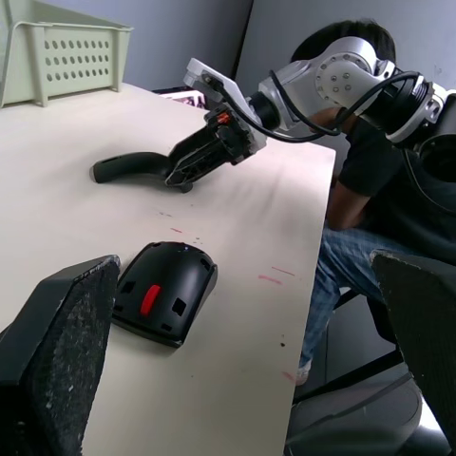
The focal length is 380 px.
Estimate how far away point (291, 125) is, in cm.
40.6
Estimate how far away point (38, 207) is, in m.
0.325
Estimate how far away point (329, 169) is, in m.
0.616
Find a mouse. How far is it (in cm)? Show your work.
Position in the image: (165, 285)
Opposite edges: (126, 269), (200, 309)
Apparent size = sqrt((200 - 126)^2 + (309 - 269)^2) = 84 px
True size: about 5.5 cm
Distance from the camera = focal length * true size / apparent size = 380 * 5.5 / 84 = 24.9 cm
